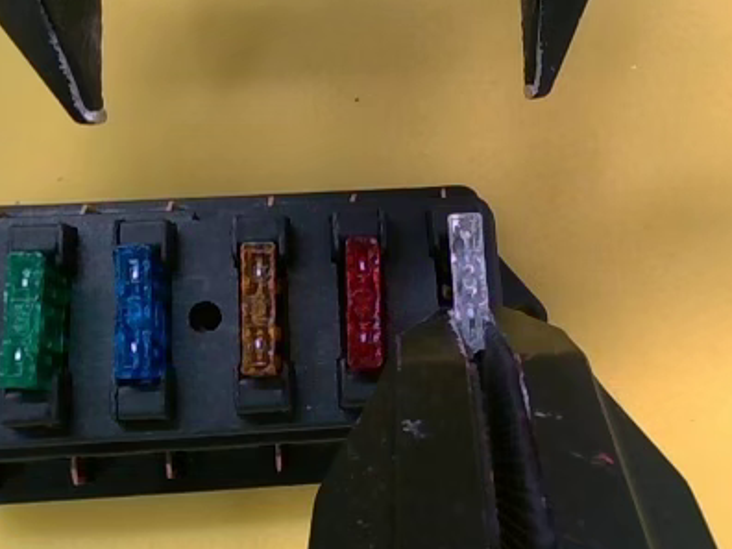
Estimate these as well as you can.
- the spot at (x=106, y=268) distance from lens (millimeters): 118
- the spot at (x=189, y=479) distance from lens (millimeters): 124
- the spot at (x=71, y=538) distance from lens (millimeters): 128
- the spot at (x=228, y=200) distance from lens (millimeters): 123
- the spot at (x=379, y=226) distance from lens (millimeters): 116
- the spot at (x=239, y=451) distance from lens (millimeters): 124
